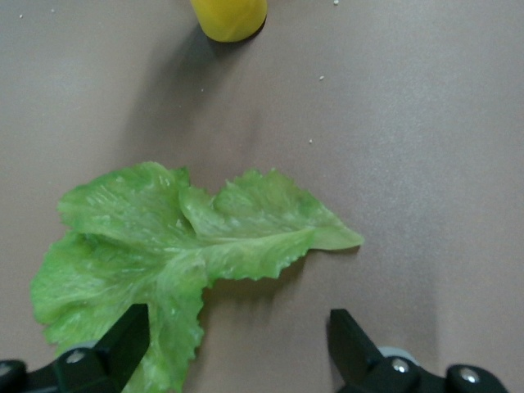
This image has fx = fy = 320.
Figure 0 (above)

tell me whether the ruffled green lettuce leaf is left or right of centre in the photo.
left

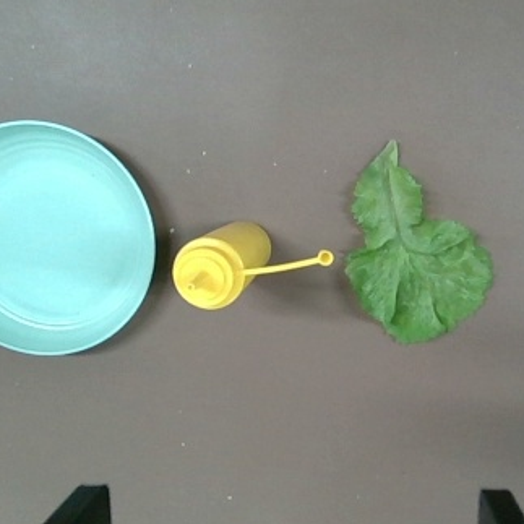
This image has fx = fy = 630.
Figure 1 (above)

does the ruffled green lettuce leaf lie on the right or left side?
right

